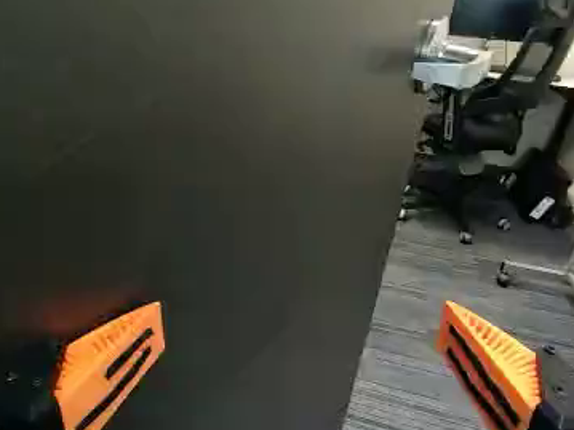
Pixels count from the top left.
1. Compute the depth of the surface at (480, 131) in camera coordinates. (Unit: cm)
Around 189.9 centimetres.
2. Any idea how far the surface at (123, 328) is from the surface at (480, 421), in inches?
roughly 51.4 inches
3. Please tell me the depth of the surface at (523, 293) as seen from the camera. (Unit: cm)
Its depth is about 170.2 centimetres.
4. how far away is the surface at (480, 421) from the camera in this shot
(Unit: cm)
I'd estimate 112.9 centimetres.
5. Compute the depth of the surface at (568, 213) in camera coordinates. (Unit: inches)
The depth is 89.1 inches.
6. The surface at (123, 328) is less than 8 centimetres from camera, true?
no
